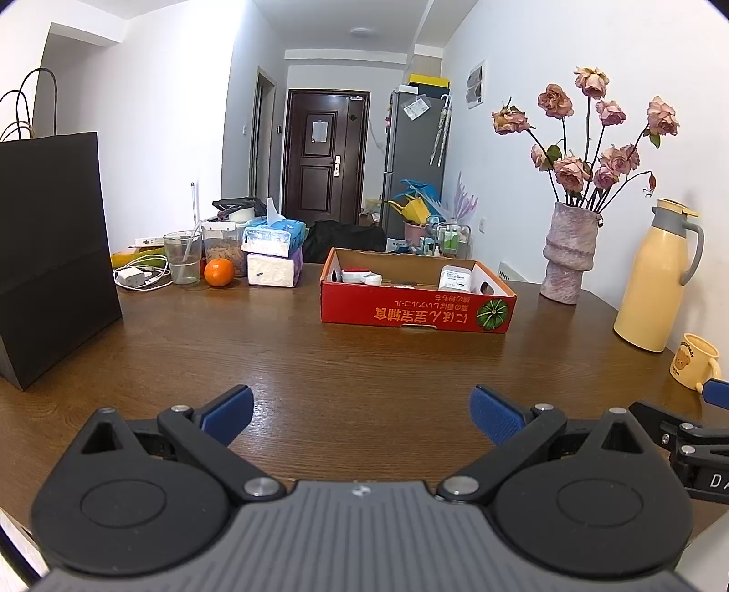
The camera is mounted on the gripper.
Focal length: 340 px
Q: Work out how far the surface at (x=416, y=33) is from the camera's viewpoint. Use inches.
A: 113.8 inches
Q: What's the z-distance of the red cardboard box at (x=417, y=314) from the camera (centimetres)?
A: 55.2 centimetres
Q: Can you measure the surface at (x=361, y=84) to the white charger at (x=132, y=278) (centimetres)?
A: 470.9 centimetres
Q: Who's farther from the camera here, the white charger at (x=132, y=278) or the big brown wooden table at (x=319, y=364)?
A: the white charger
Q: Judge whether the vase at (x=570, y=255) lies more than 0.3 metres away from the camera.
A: yes
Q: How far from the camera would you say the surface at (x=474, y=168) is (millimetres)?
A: 2228 millimetres
